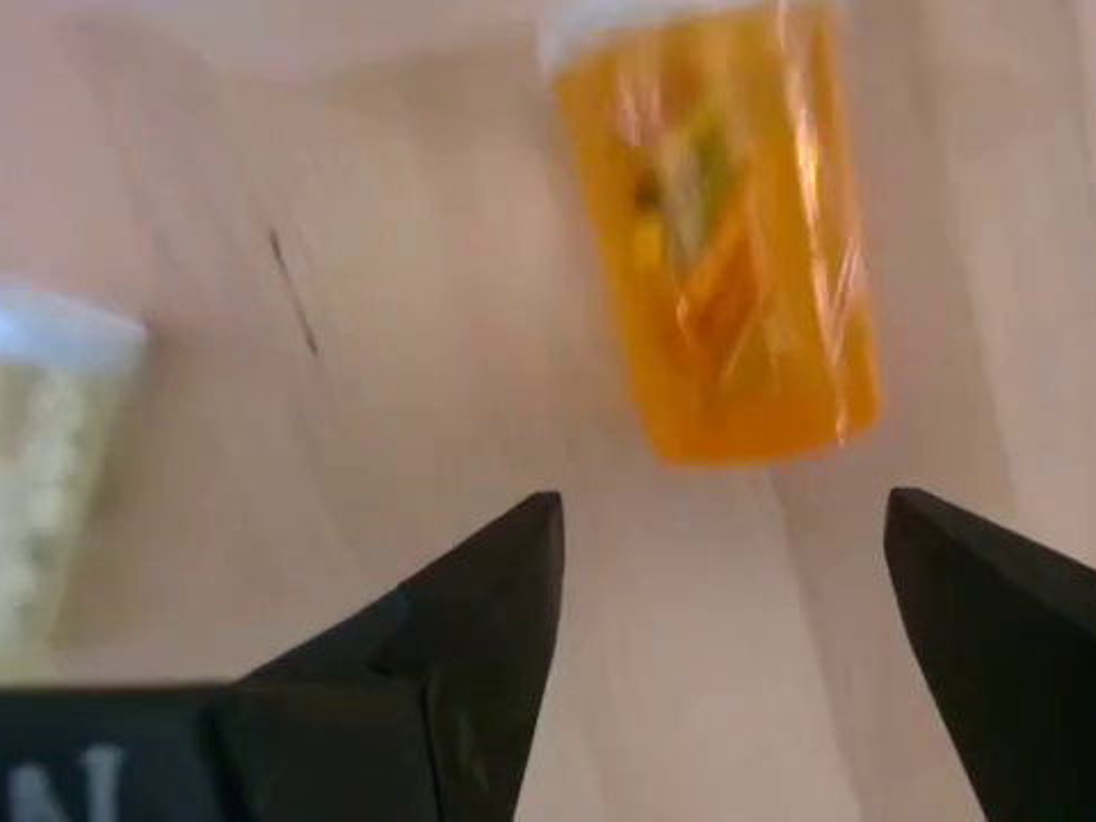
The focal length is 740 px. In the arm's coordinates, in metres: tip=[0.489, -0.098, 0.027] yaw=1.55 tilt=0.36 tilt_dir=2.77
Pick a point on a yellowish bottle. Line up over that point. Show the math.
Yellowish bottle: pixel (5, 457)
Spot straight below the gripper: (687, 507)
Gap right in the image: about -0.111 m
Gap up in the image: about 0.010 m
Image right, in the arm's axes = (cos(yaw), sin(yaw)) = (cos(1.55), sin(1.55)) = (0.021, 1.000)
Image up, in the arm's axes = (-sin(yaw), cos(yaw)) = (-1.000, 0.021)
Move = gap right * image right + gap up * image up = -0.111 * (0.021, 1.000) + 0.010 * (-1.000, 0.021) = (-0.012, -0.111) m
New position = tip + move = (0.489, -0.098) + (-0.012, -0.111) = (0.477, -0.209) m
Length of the move = sqrt((-0.012)^2 + (-0.111)^2) = 0.112 m
Lined up to begin with (within 0.02 m)? 0.112 >= 0.02, so no
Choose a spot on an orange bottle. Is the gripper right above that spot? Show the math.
Orange bottle: pixel (718, 240)
Spot straight below the gripper: (687, 507)
Gap right in the image: about -0.002 m
Gap up in the image: about 0.042 m
Image right, in the arm's axes = (cos(yaw), sin(yaw)) = (cos(1.55), sin(1.55)) = (0.021, 1.000)
Image up, in the arm's axes = (-sin(yaw), cos(yaw)) = (-1.000, 0.021)
Move = gap right * image right + gap up * image up = -0.002 * (0.021, 1.000) + 0.042 * (-1.000, 0.021) = (-0.042, -0.001) m
New position = tip + move = (0.489, -0.098) + (-0.042, -0.001) = (0.447, -0.099) m
Length of the move = sqrt((-0.042)^2 + (-0.001)^2) = 0.042 m
Lined up (within 0.02 m)? 0.042 >= 0.02, so no
